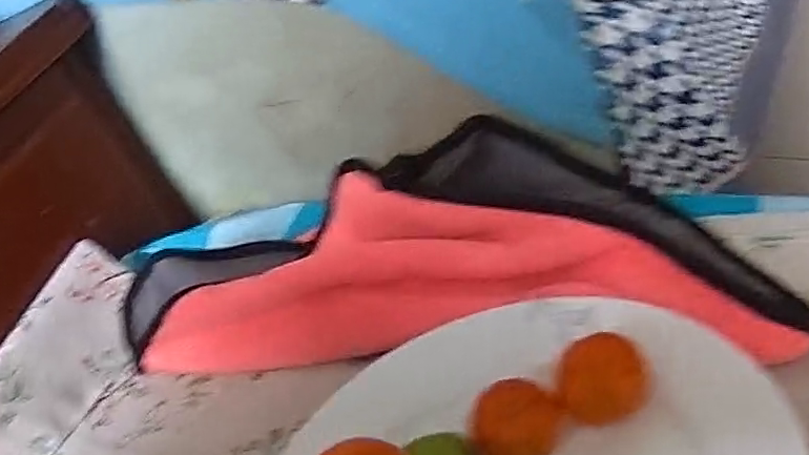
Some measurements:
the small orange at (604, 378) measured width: 3.2 centimetres
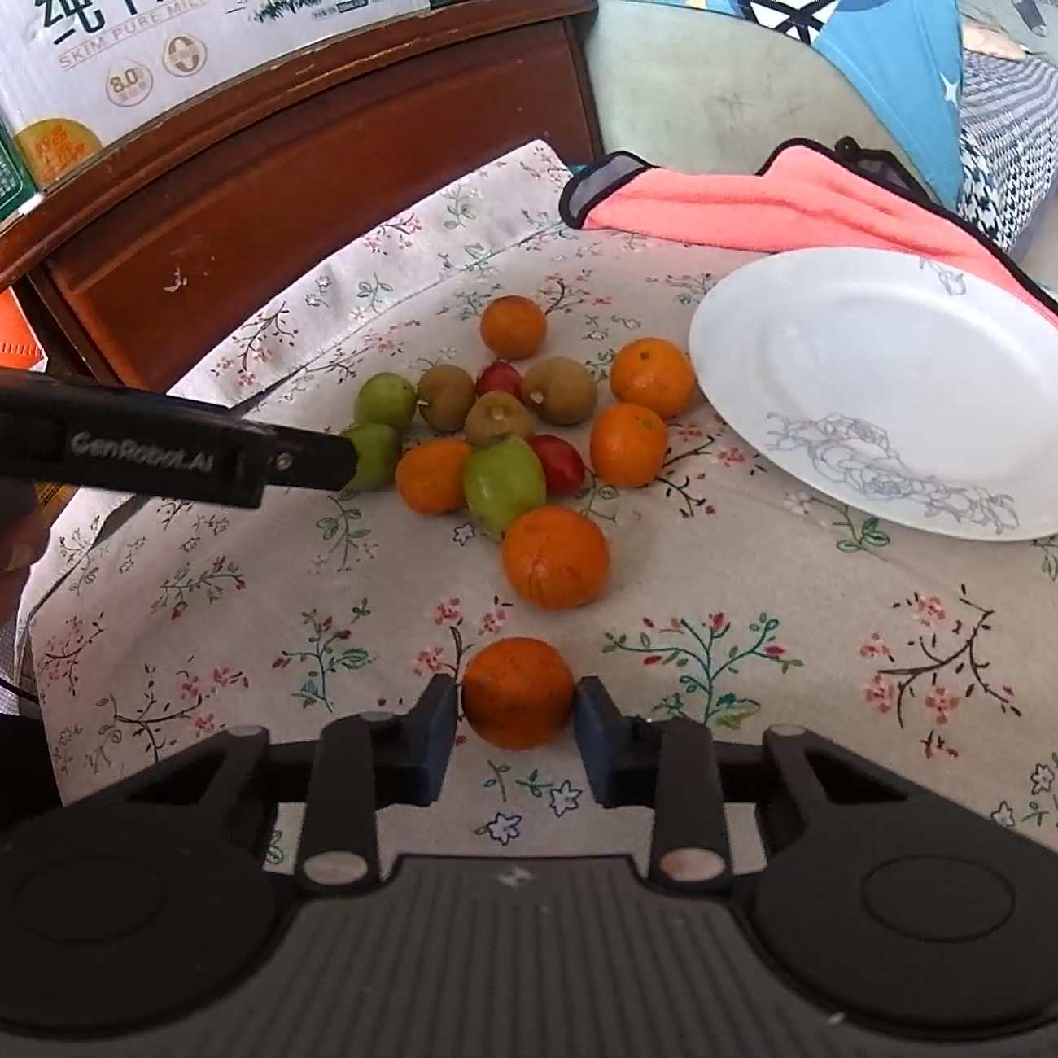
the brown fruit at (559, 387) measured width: 3.0 centimetres
